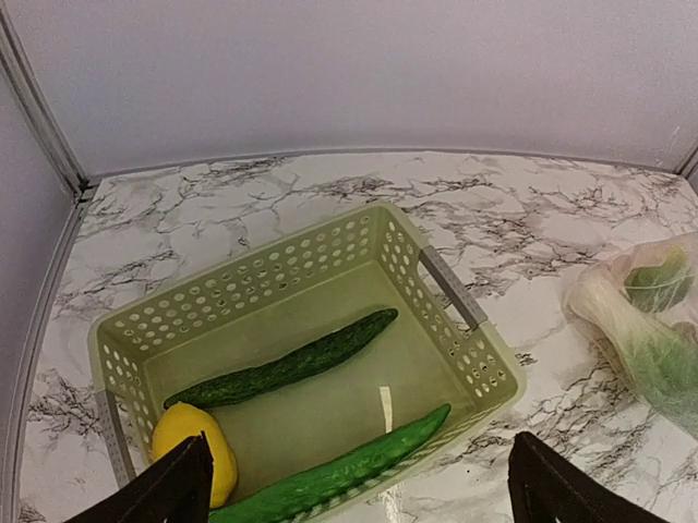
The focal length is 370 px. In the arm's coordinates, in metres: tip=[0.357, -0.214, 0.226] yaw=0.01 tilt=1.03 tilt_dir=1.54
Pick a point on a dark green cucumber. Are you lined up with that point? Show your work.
Dark green cucumber: pixel (286, 368)
Spot straight below the gripper: (346, 479)
Gap right in the picture ≈ -0.050 m
Gap up in the picture ≈ 0.091 m
Picture right, in the arm's axes = (cos(yaw), sin(yaw)) = (cos(0.01), sin(0.01)) = (1.000, 0.010)
Picture up, in the arm's axes = (-sin(yaw), cos(yaw)) = (-0.010, 1.000)
Move = gap right × picture right + gap up × picture up = -0.050 × (1.000, 0.010) + 0.091 × (-0.010, 1.000) = (-0.051, 0.090) m
New position = tip + move = (0.357, -0.214) + (-0.051, 0.090) = (0.306, -0.124) m
Distance to move = √((-0.051)² + 0.090²) = 0.103 m
Lined up (within 0.02 m)? 0.103 ≥ 0.02, so no
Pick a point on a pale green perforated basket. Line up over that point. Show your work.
Pale green perforated basket: pixel (273, 284)
Spot straight below the gripper: (346, 479)
Gap right in the picture ≈ -0.069 m
Gap up in the picture ≈ 0.172 m
Picture right, in the arm's axes = (cos(yaw), sin(yaw)) = (cos(0.01), sin(0.01)) = (1.000, 0.010)
Picture up, in the arm's axes = (-sin(yaw), cos(yaw)) = (-0.010, 1.000)
Move = gap right × picture right + gap up × picture up = -0.069 × (1.000, 0.010) + 0.172 × (-0.010, 1.000) = (-0.071, 0.171) m
New position = tip + move = (0.357, -0.214) + (-0.071, 0.171) = (0.286, -0.043) m
Distance to move = √((-0.071)² + 0.171²) = 0.185 m
Already lined up (within 0.02 m)? 0.185 ≥ 0.02, so no
